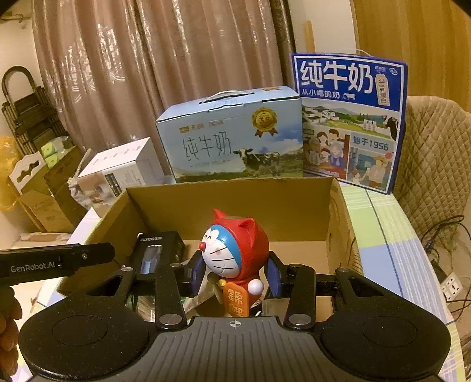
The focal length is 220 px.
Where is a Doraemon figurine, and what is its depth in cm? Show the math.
Position in the image: (234, 244)
Edge pixels: (204, 259), (260, 268)
Span in the image = √((260 − 204)² + (268 − 259)²) = 57 px
Real span ≈ 3.3 cm
Distance = focal length × real span ÷ span in the image = 220 × 3.3 ÷ 57 = 12.7 cm
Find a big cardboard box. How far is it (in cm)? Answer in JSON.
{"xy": [303, 217], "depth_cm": 31.7}
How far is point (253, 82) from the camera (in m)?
1.132
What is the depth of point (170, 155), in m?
0.421
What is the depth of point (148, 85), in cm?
112.6
